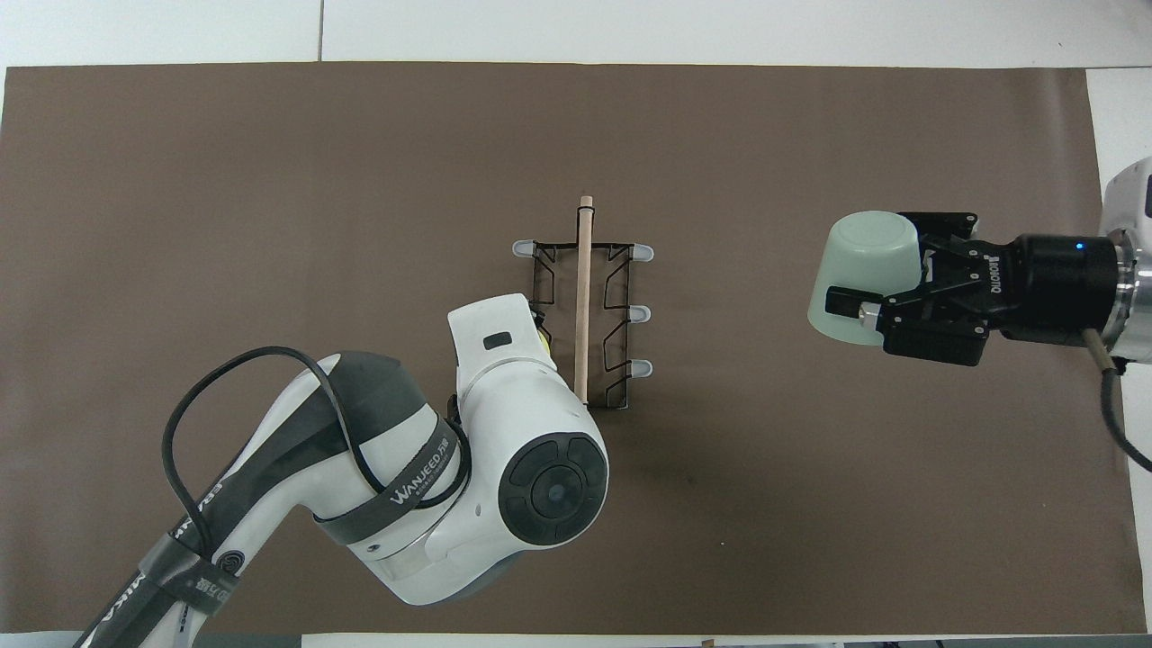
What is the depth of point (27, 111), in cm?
90.1
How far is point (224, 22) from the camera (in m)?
0.913
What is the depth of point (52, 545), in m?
0.819
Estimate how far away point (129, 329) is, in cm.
85.7
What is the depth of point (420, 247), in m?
0.876
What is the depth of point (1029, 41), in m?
0.914
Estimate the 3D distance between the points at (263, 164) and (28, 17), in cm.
43.6
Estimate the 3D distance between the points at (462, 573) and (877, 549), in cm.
65.7
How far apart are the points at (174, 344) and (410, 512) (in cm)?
67.0
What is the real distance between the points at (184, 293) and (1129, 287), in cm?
101.0
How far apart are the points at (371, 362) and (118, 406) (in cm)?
69.1
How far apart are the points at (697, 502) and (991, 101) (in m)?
0.715
